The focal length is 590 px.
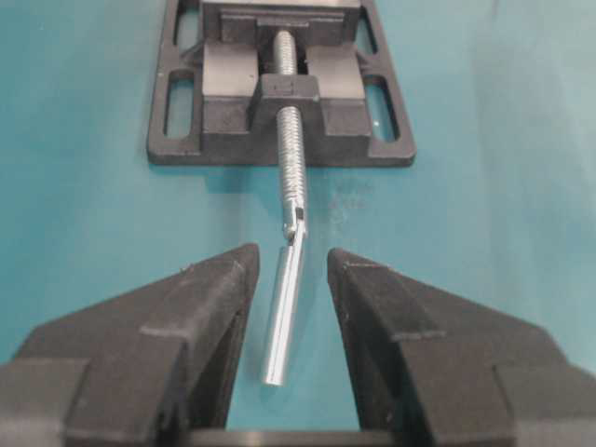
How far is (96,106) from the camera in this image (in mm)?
385

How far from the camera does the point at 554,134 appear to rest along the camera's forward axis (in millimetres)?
411

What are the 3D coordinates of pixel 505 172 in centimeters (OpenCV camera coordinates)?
(14.0, -3.1, 38.1)

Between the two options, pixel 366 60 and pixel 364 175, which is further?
pixel 366 60

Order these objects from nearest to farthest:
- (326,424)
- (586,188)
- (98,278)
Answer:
(326,424)
(98,278)
(586,188)

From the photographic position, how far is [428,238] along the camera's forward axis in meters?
0.34

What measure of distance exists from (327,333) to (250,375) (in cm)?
4.4

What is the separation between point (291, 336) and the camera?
0.956 feet

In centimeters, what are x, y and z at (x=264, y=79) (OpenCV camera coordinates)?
(-1.3, -7.9, 33.4)

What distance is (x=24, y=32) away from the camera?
1.421ft

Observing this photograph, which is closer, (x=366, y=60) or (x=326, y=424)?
(x=326, y=424)

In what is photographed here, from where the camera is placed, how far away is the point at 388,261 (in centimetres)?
32.7

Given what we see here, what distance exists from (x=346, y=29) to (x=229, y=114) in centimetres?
11.1

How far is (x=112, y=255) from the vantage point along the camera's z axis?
31.2 centimetres

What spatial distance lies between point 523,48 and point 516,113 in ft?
0.29

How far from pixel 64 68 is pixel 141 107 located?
6.9 cm

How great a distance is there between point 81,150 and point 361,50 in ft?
0.74

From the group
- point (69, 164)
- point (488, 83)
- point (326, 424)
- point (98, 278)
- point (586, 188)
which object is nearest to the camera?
point (326, 424)

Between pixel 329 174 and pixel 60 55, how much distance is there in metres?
0.21

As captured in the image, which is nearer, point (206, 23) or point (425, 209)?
point (425, 209)

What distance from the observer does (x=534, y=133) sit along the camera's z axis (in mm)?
409

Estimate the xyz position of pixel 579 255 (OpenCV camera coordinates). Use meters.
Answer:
(0.169, 0.021, 0.342)

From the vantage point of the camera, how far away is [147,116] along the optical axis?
0.38m
